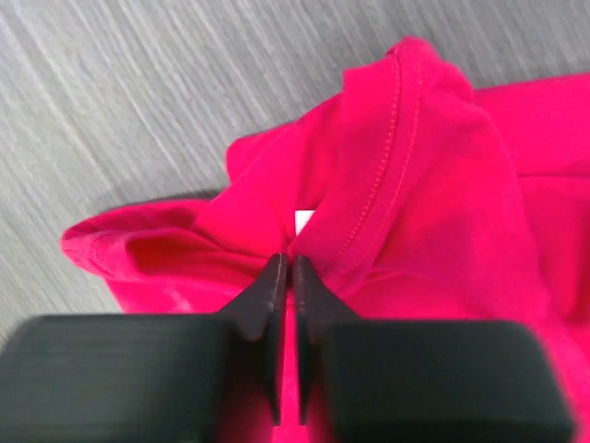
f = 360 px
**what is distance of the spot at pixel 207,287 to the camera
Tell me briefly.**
The distance from the camera to the spot at pixel 207,287 is 0.153 m.

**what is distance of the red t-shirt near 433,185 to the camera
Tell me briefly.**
The distance from the camera to the red t-shirt near 433,185 is 0.133 m.

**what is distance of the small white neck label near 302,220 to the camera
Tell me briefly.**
The distance from the camera to the small white neck label near 302,220 is 0.147 m.

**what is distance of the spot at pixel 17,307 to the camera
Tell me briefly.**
The distance from the camera to the spot at pixel 17,307 is 0.205 m.

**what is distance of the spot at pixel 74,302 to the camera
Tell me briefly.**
The distance from the camera to the spot at pixel 74,302 is 0.200 m.

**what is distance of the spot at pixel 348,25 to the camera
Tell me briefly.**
The distance from the camera to the spot at pixel 348,25 is 0.158 m.

